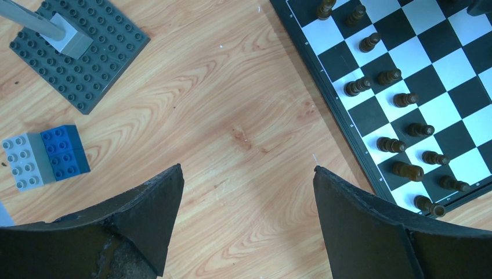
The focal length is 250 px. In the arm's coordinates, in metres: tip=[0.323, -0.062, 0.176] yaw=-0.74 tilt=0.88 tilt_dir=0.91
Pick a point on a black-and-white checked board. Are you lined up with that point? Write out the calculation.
Black-and-white checked board: at (436, 43)
Spot straight below the gripper: (260, 154)
Gap right in the picture ≈ 0.196 m
Gap up in the picture ≈ 0.128 m
Picture right, in the arm's axes = (cos(yaw), sin(yaw)) = (cos(-0.74), sin(-0.74)) = (0.738, -0.674)
Picture up, in the arm's axes = (-sin(yaw), cos(yaw)) = (0.674, 0.738)
Move = gap right × picture right + gap up × picture up = 0.196 × (0.738, -0.674) + 0.128 × (0.674, 0.738) = (0.231, -0.038) m
Goal = tip + move = (0.323, -0.062) + (0.231, -0.038) = (0.554, -0.100) m
Distance to move = √(0.231² + (-0.038)²) = 0.234 m
Lined up (within 0.02 m)? 0.234 ≥ 0.02, so no
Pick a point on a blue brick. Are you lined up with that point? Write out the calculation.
Blue brick: at (69, 163)
Spot straight below the gripper: (260, 154)
Gap right in the picture ≈ -0.234 m
Gap up in the picture ≈ -0.013 m
Picture right, in the arm's axes = (cos(yaw), sin(yaw)) = (cos(-0.74), sin(-0.74)) = (0.738, -0.674)
Picture up, in the arm's axes = (-sin(yaw), cos(yaw)) = (0.674, 0.738)
Move = gap right × picture right + gap up × picture up = -0.234 × (0.738, -0.674) + (-0.013) × (0.674, 0.738) = (-0.181, 0.148) m
Goal = tip + move = (0.323, -0.062) + (-0.181, 0.148) = (0.142, 0.086) m
Distance to move = √((-0.181)² + 0.148²) = 0.234 m
Lined up (within 0.02 m)? 0.234 ≥ 0.02, so no
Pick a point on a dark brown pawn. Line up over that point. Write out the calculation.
Dark brown pawn: at (422, 203)
Spot straight below the gripper: (260, 154)
Gap right in the picture ≈ 0.183 m
Gap up in the picture ≈ -0.049 m
Picture right, in the arm's axes = (cos(yaw), sin(yaw)) = (cos(-0.74), sin(-0.74)) = (0.738, -0.674)
Picture up, in the arm's axes = (-sin(yaw), cos(yaw)) = (0.674, 0.738)
Move = gap right × picture right + gap up × picture up = 0.183 × (0.738, -0.674) + (-0.049) × (0.674, 0.738) = (0.102, -0.160) m
Goal = tip + move = (0.323, -0.062) + (0.102, -0.160) = (0.425, -0.222) m
Distance to move = √(0.102² + (-0.160)²) = 0.190 m
Lined up before moving (within 0.02 m)? 0.190 ≥ 0.02, so no
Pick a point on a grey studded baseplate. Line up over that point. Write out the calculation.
Grey studded baseplate: at (82, 78)
Spot straight below the gripper: (260, 154)
Gap right in the picture ≈ -0.222 m
Gap up in the picture ≈ 0.092 m
Picture right, in the arm's axes = (cos(yaw), sin(yaw)) = (cos(-0.74), sin(-0.74)) = (0.738, -0.674)
Picture up, in the arm's axes = (-sin(yaw), cos(yaw)) = (0.674, 0.738)
Move = gap right × picture right + gap up × picture up = -0.222 × (0.738, -0.674) + 0.092 × (0.674, 0.738) = (-0.102, 0.218) m
Goal = tip + move = (0.323, -0.062) + (-0.102, 0.218) = (0.221, 0.156) m
Distance to move = √((-0.102)² + 0.218²) = 0.241 m
Lined up before moving (within 0.02 m)? 0.241 ≥ 0.02, so no
